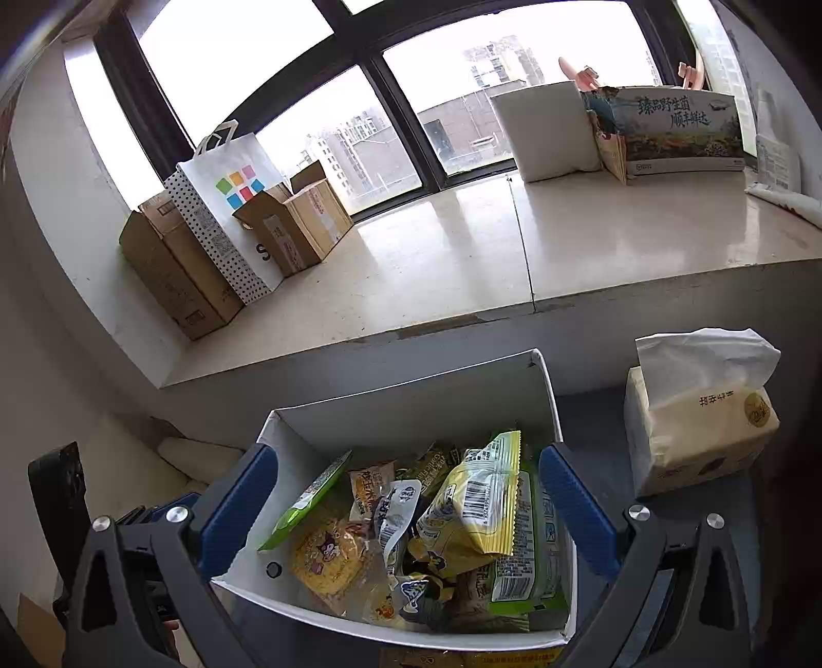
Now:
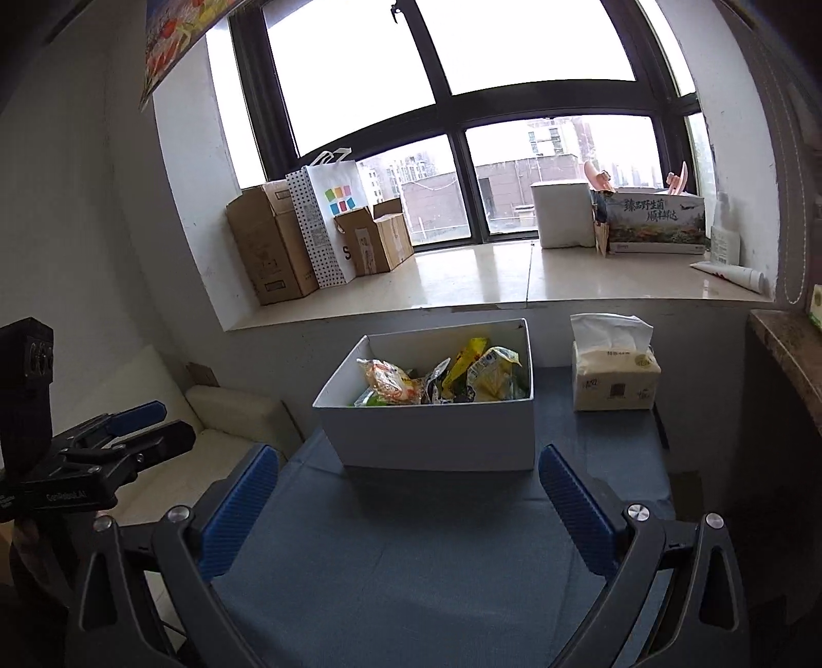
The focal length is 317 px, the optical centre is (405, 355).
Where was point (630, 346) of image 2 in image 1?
[736, 382]
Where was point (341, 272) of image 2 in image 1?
[262, 280]
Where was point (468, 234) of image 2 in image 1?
[418, 183]
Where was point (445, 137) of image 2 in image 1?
[357, 69]
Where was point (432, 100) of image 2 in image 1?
[329, 31]
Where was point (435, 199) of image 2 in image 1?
[365, 149]
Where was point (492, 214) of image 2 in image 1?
[448, 154]
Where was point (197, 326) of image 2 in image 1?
[135, 384]
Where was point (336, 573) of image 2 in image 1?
out of view
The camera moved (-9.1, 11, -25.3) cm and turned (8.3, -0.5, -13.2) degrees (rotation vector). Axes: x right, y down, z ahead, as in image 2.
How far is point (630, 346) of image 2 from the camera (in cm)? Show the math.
Same point in image 1: (736, 382)
Lens distortion: too large to triangulate
Depth by eye ≈ 37.4 cm
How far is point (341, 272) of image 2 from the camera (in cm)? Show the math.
Same point in image 1: (262, 280)
Lens distortion: too large to triangulate
Depth by eye ≈ 94.7 cm
